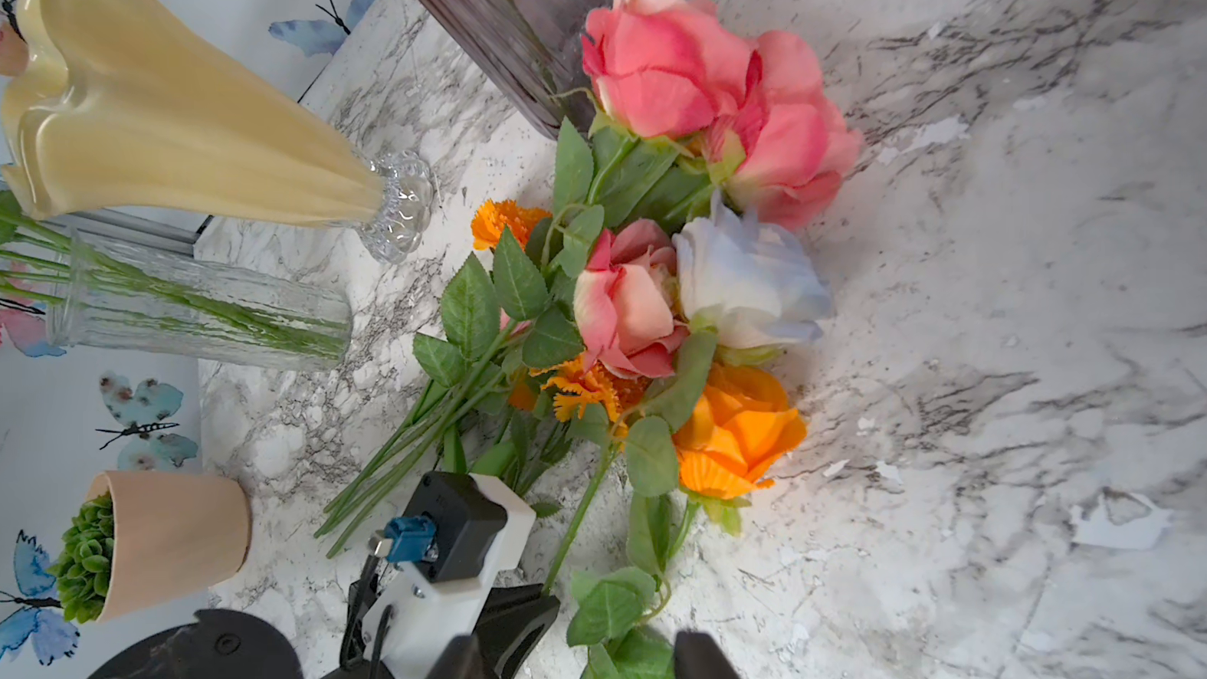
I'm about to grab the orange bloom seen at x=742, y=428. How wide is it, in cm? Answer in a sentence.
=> Edge to edge, the orange bloom seen at x=742, y=428 spans 3.9 cm.
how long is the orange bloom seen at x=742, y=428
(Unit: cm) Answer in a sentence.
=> Judging from the image, the orange bloom seen at x=742, y=428 is about 5.7 cm long.
